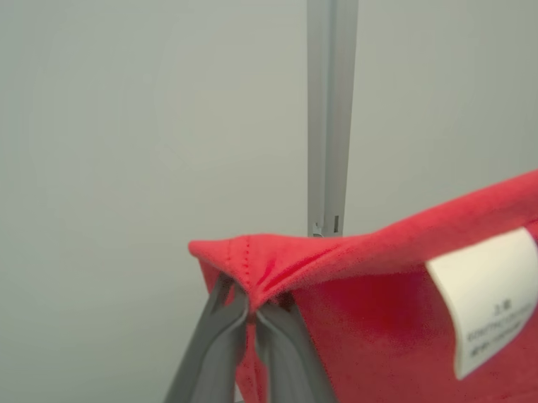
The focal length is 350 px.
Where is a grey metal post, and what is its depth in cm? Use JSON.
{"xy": [331, 105], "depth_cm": 51.8}
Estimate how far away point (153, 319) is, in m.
0.632
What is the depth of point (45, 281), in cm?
55.0
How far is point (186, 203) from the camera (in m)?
0.541
